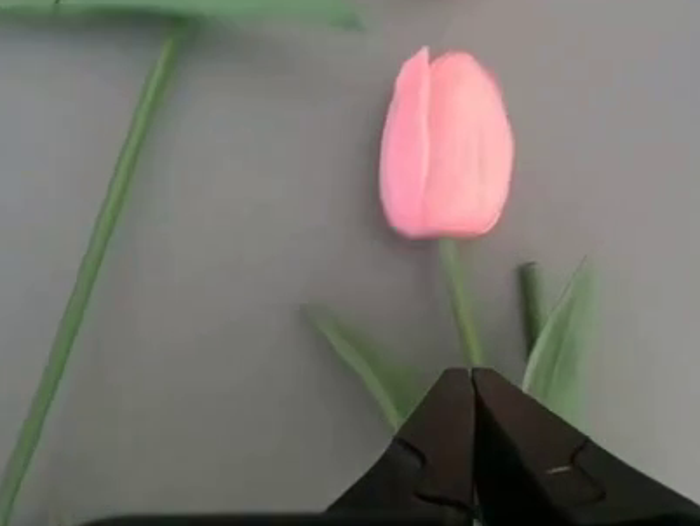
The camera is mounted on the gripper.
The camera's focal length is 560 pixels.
[request] How long does the pink tulip at (x=448, y=148) measure from end to end?
[reply] 4.5 centimeters
[request] What's the actual width across the pink tulip at (x=448, y=148)?
[reply] 3.2 centimeters
[request] I need the actual distance from the slender green tulip stem at (x=161, y=74) to the green leaf at (x=389, y=382), not the on-screen one.
[reply] 10.1 centimeters
[request] Depth of the pink tulip at (x=448, y=148) from the viewer?
[reply] 13.3 centimeters
